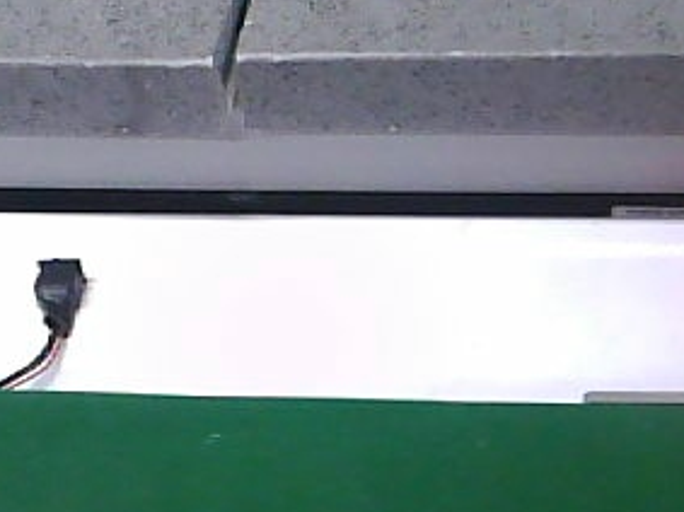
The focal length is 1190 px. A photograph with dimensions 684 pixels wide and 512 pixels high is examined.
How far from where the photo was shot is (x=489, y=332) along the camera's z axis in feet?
1.712

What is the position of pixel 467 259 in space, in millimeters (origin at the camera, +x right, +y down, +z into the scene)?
(58, 2, 555)

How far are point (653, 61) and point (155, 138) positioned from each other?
22.4 cm

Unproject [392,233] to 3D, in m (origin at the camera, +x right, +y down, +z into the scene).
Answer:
(0.024, -0.011, 0.572)

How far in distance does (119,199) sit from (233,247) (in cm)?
8.5

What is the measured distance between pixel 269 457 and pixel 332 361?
127mm

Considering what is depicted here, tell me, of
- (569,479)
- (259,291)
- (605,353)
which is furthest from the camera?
(259,291)

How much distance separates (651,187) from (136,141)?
24.1 cm

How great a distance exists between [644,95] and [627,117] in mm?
13

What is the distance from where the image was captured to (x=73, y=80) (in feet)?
1.731

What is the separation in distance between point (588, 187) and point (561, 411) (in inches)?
7.73

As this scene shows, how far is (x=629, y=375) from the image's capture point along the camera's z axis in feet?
1.641

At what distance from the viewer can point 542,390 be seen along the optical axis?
49.7cm

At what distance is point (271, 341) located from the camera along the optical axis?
0.524m

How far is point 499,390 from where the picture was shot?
1.633 ft

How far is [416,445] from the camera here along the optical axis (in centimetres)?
39.2

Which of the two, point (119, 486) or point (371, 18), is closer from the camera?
point (119, 486)

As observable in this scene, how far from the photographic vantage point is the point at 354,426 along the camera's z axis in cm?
39.8

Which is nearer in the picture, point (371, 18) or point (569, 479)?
point (569, 479)

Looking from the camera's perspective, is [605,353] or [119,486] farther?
[605,353]

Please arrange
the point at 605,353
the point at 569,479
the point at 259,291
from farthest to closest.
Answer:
the point at 259,291 → the point at 605,353 → the point at 569,479

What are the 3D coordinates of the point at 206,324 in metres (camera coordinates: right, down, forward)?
(-0.061, 0.031, 0.533)

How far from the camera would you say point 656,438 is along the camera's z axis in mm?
389
